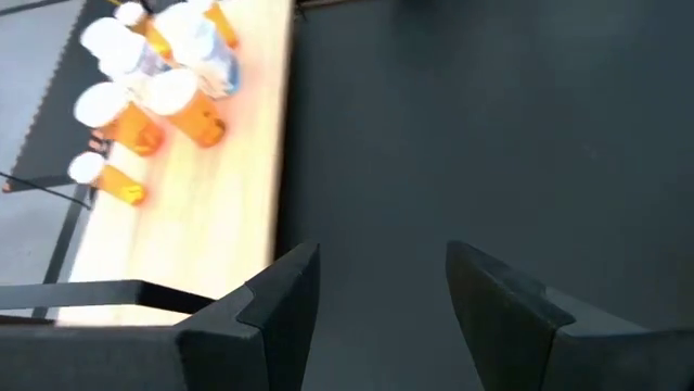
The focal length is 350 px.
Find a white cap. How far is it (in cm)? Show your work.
Pixel: (88, 164)
Opposite edges: (76, 181), (94, 153)
Size in pixels = sqrt((94 - 76)^2 + (181 - 153)^2) = 33 px
Actual size: about 2.8 cm
Distance from the camera = focal length * actual size / size in pixels = 350 * 2.8 / 33 = 29.7 cm
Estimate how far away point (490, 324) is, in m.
0.079
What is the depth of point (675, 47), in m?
0.342
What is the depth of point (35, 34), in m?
2.194
